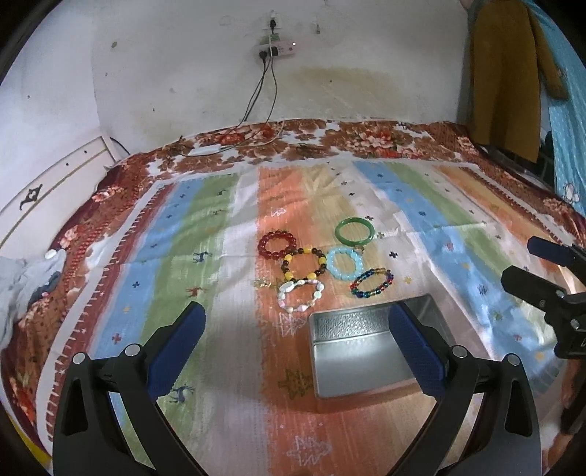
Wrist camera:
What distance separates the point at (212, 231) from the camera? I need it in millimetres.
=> 441 millimetres.
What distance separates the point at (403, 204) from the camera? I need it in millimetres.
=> 497 millimetres.
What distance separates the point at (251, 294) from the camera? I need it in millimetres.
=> 321 millimetres.
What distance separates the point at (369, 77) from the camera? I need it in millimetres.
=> 861 millimetres.
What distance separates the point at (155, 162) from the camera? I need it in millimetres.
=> 813 millimetres.
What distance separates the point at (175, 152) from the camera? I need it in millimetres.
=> 863 millimetres.
